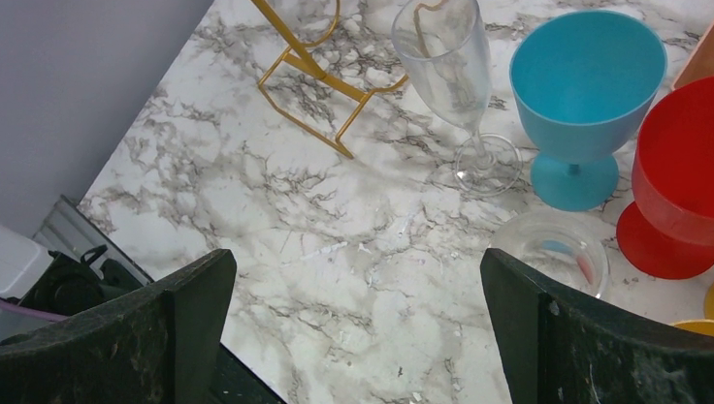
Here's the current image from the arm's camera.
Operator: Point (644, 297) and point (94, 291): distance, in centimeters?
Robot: My estimate is 55.0 centimeters.
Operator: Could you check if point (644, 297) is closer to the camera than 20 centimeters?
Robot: No
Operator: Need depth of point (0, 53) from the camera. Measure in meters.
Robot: It's roughly 0.584 meters from the lens.
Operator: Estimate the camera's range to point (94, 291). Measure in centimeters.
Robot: The depth is 48.0 centimeters.
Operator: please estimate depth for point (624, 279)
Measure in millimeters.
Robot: About 341 millimeters.
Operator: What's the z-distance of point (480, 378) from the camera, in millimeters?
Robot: Roughly 362 millimeters.
